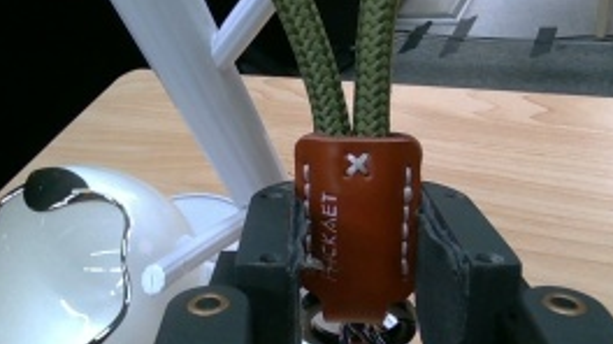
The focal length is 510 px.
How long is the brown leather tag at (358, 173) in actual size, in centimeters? 3.2 cm
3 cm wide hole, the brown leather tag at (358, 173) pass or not yes
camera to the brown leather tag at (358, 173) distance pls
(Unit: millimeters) 86 mm
